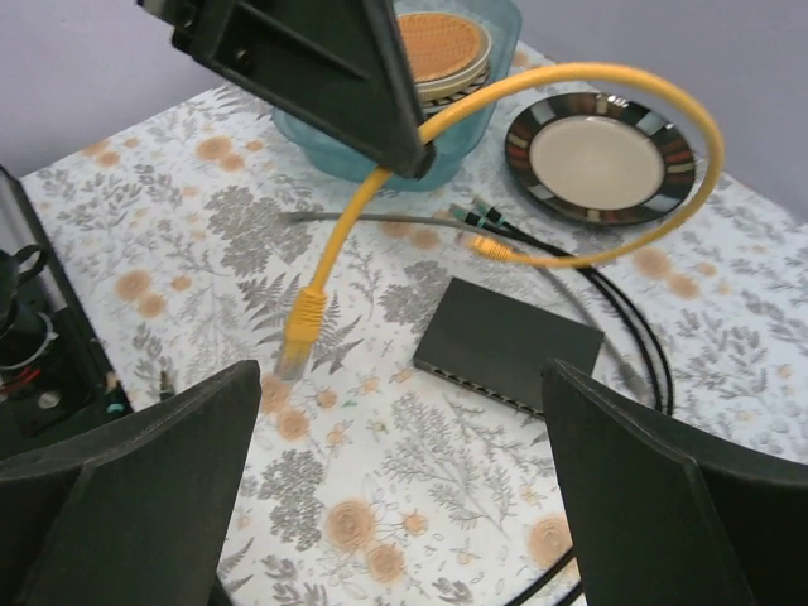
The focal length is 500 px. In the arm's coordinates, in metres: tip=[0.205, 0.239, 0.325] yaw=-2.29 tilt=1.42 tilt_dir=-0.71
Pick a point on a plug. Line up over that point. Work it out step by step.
Plug: at (299, 338)
Where the gripper would land: (426, 525)
Gap right in the picture: about -0.045 m
Gap up in the picture: about 0.034 m
Picture right, in the arm's axes = (cos(yaw), sin(yaw)) = (cos(-2.29), sin(-2.29)) = (-0.659, -0.752)
Picture up, in the arm's axes = (-sin(yaw), cos(yaw)) = (0.752, -0.659)
Move = gap right * picture right + gap up * picture up = -0.045 * (-0.659, -0.752) + 0.034 * (0.752, -0.659) = (0.055, 0.011) m
Goal = tip + move = (0.205, 0.239) + (0.055, 0.011) = (0.260, 0.250) m
Distance to move = sqrt(0.055^2 + 0.011^2) = 0.056 m
Lined up before the move (within 0.02 m)? 0.056 >= 0.02, so no
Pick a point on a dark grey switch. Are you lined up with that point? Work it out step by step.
Dark grey switch: at (511, 338)
Where the gripper would land: (426, 525)
Gap right in the picture: about 0.085 m
Gap up in the picture: about 0.161 m
Picture right, in the arm's axes = (cos(yaw), sin(yaw)) = (cos(-2.29), sin(-2.29)) = (-0.659, -0.752)
Picture up, in the arm's axes = (-sin(yaw), cos(yaw)) = (0.752, -0.659)
Move = gap right * picture right + gap up * picture up = 0.085 * (-0.659, -0.752) + 0.161 * (0.752, -0.659) = (0.065, -0.170) m
Goal = tip + move = (0.205, 0.239) + (0.065, -0.170) = (0.270, 0.069) m
Distance to move = sqrt(0.065^2 + (-0.170)^2) = 0.182 m
Lined up (within 0.02 m)? 0.182 >= 0.02, so no
